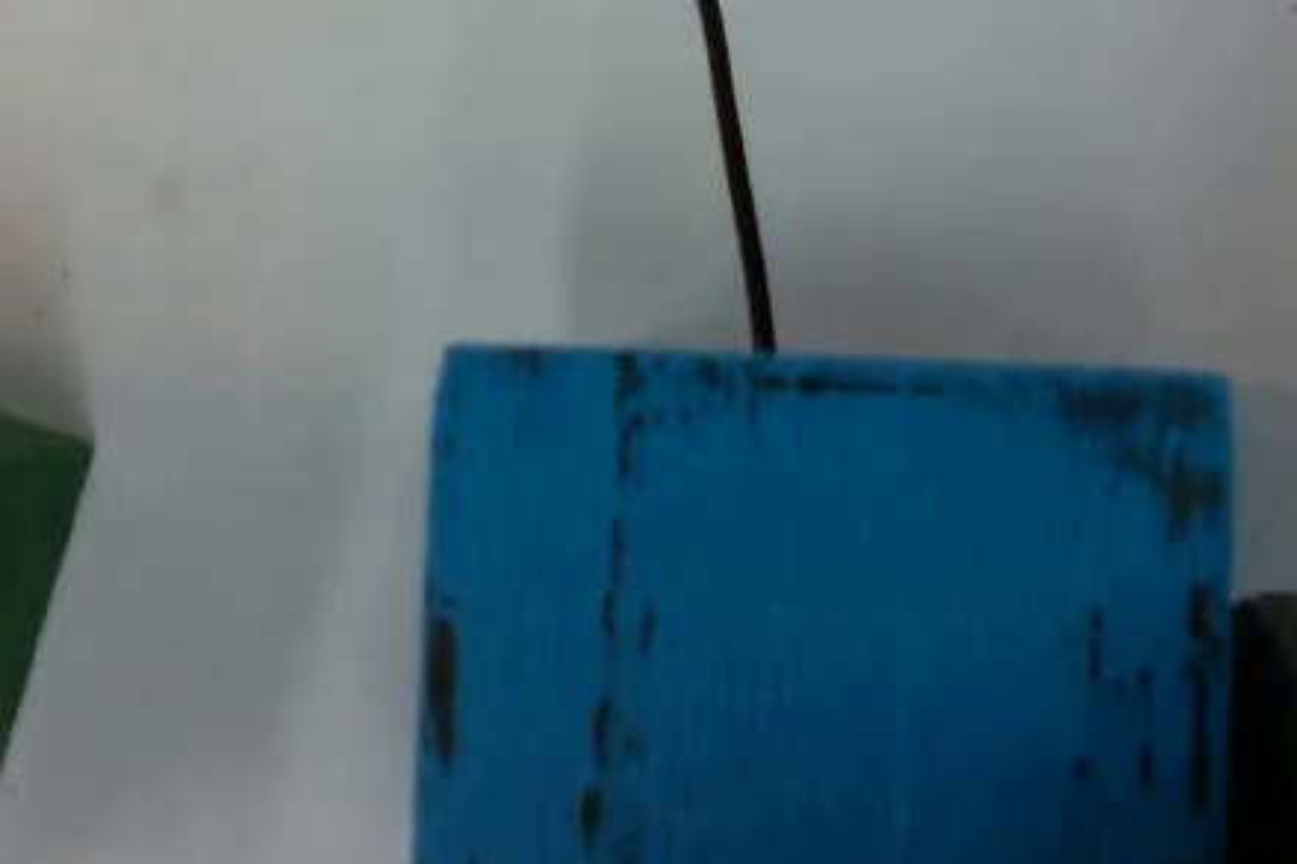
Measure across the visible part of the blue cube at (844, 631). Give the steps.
True size ≈ 4.4 cm
Edges: (424, 620), (1231, 643)
Size in the image = sqrt((1231 - 424)^2 + (643 - 620)^2) = 807 px
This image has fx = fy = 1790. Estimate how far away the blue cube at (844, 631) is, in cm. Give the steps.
Depth = focal length * true size / size in the image = 1790 * 4.4 / 807 = 9.8 cm
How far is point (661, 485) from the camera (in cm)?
9.9
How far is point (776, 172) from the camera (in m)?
0.166
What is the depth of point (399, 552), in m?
0.170
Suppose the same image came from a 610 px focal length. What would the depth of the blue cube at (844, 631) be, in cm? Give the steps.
Depth = focal length * true size / size in the image = 610 * 4.4 / 807 = 3.3 cm
